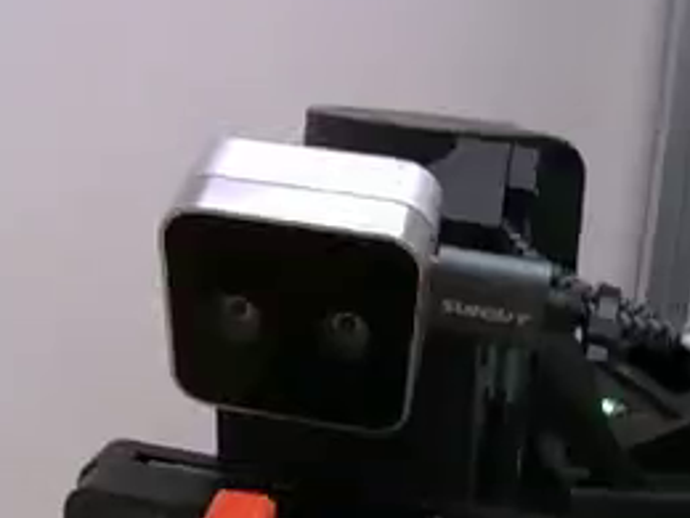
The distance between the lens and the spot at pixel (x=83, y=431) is 89 cm.
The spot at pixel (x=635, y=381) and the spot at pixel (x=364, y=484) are 13 cm apart.
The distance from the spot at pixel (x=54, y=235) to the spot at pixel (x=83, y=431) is 17 cm.
